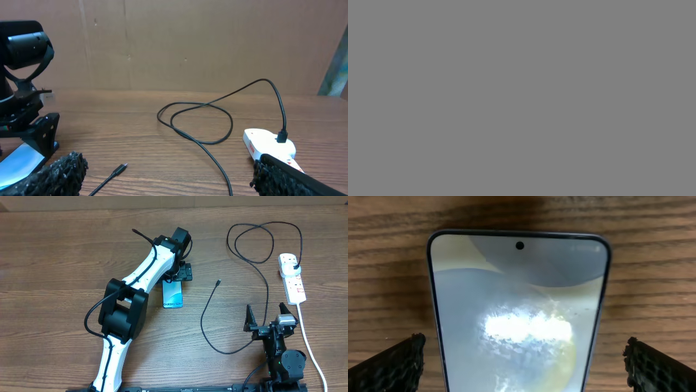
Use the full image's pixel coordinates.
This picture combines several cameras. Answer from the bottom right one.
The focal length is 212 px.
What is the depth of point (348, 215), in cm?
8.6
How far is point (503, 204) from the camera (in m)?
0.086
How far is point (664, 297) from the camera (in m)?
0.105
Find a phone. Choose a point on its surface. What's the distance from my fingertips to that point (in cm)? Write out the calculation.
Where the fingertips would meet: at (525, 350), depth ≈ 9.5 cm
Phone: at (517, 307), depth ≈ 9.6 cm
Ahead = object depth − fingertip depth = 9.6 − 9.5 = 0.1 cm
Right of the fingertips ≈ -0.4 cm
Down from the fingertips ≈ -1.9 cm
Total distance = √(ahead² + right² + down²) = √(0.1² + (-0.4)² + (-1.9)²) = 1.9 cm
